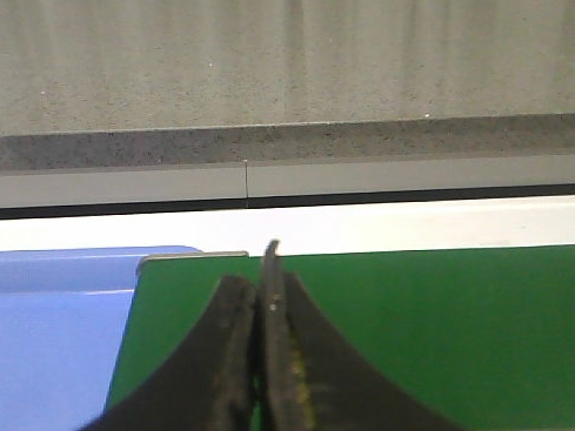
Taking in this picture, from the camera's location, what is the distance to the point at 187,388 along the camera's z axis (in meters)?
0.076

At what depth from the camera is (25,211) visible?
59.1cm

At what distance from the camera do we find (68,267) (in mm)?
480

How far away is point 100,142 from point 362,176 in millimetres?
261

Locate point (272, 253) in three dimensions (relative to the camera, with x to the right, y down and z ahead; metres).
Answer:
(-0.004, 0.009, 0.134)

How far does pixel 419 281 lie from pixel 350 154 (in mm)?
204

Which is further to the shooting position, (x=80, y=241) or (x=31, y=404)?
(x=80, y=241)

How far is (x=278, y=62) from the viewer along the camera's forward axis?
711 millimetres

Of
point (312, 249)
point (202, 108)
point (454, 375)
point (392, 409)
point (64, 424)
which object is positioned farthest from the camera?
point (202, 108)

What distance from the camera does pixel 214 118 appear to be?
22.31 inches

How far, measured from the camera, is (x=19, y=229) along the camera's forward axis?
1.871 ft

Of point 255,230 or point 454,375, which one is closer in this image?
point 454,375

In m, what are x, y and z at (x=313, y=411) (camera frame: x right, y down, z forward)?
(0.003, 0.023, 0.071)

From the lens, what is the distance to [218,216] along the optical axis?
58.9 cm

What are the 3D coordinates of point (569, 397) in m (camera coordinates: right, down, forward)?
(0.146, 0.094, 0.317)

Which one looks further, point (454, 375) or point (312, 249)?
point (312, 249)

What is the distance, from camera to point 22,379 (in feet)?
1.349

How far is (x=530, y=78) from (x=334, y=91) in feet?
0.701

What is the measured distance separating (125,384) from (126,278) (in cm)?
17.0

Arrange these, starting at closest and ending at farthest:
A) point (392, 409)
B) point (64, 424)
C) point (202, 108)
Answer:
point (392, 409)
point (64, 424)
point (202, 108)

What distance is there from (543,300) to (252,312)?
323 millimetres

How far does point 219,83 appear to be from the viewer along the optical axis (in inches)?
25.55
